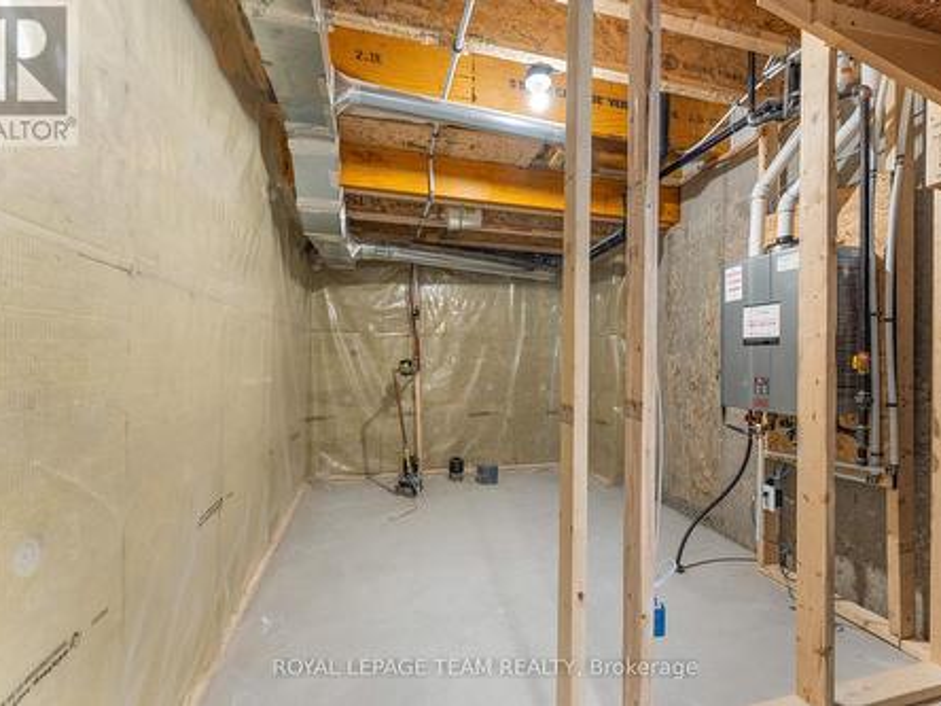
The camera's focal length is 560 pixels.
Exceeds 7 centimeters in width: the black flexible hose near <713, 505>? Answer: No
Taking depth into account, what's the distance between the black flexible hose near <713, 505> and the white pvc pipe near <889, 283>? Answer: 1.079 meters
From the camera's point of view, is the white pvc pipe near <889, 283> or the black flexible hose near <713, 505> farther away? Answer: The black flexible hose
